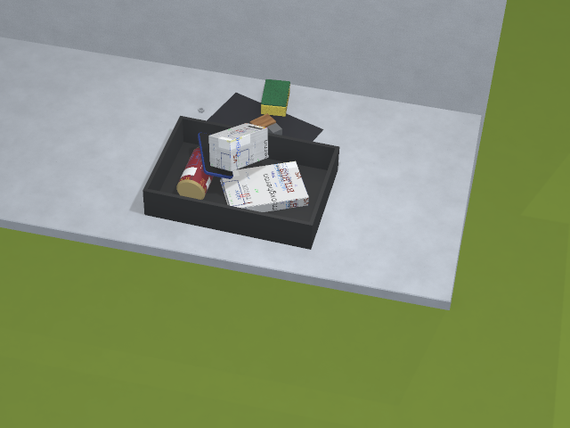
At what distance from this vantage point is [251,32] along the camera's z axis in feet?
10.527

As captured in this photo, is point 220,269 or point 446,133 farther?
point 220,269

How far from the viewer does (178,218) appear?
266.9cm

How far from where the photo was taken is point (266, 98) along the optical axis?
292.5cm

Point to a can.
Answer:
[194, 178]

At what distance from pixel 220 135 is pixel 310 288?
4.053 ft

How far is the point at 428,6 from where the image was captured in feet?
9.940

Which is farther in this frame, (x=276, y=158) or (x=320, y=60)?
(x=320, y=60)

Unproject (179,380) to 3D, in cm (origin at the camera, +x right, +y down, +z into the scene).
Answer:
(-30.8, 48.4, 353.8)

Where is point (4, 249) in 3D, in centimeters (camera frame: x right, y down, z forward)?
(-90.0, 11.3, 388.5)

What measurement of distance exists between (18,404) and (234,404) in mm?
617

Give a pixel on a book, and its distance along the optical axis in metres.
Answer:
(266, 188), 2.718 metres

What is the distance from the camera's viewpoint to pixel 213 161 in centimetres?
267.5

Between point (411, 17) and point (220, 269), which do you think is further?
point (220, 269)

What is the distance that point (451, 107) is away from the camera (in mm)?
3235

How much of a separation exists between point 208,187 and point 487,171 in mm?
1697

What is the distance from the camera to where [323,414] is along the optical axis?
11.376ft

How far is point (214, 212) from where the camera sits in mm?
2625

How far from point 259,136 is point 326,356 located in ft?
3.650
